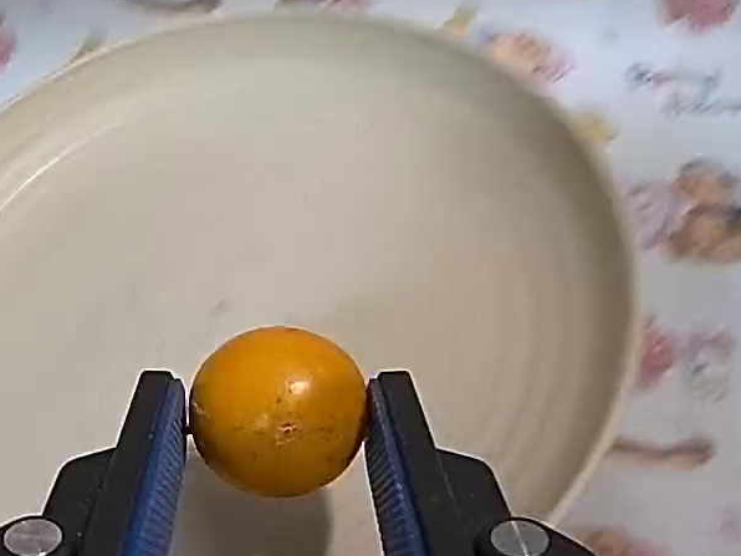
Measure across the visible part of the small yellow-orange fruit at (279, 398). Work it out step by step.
Real span ≈ 2.8 cm
Edge pixels: (279, 326), (279, 498)
Span in pixels = 498 − 326 = 172 px
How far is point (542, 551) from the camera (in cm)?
7.5
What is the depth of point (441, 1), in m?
0.25
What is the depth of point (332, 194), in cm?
20.6
